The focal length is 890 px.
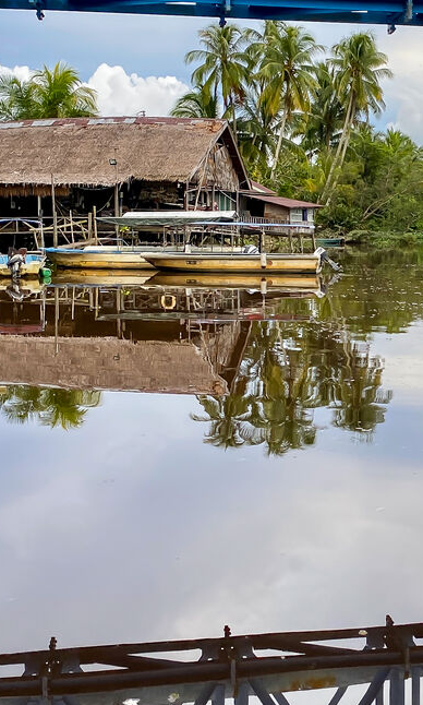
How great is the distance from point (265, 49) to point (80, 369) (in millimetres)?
38155

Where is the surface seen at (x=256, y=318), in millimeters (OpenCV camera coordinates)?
(879, -673, 17314)

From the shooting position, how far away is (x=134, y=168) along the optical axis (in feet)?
108

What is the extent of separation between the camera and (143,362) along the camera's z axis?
12.2 meters

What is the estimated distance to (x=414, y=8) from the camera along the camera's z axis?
10.7m

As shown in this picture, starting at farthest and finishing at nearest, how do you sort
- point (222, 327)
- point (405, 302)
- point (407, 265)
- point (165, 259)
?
point (407, 265), point (165, 259), point (405, 302), point (222, 327)

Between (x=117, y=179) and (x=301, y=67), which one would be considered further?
(x=301, y=67)

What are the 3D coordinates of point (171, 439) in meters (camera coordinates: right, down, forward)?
(-0.36, 0.78, 8.05)

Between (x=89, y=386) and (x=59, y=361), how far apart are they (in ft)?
6.31

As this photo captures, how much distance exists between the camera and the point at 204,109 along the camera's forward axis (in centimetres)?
4629

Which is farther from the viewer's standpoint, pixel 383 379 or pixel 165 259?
pixel 165 259

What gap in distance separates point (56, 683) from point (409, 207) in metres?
52.6

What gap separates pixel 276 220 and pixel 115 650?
37.7 meters

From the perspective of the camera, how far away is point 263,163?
4990 centimetres

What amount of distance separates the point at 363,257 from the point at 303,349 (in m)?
27.9

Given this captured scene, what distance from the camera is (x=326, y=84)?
166 feet

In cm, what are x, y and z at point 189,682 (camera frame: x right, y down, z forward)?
(-9, 137, 374)

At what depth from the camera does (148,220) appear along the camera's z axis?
30906mm

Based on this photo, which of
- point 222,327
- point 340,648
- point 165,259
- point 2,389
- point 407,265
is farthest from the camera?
point 407,265

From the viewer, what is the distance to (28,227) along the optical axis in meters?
35.2

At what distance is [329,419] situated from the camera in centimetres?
869

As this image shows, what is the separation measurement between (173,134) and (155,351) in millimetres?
22774

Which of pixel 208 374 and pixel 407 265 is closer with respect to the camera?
pixel 208 374
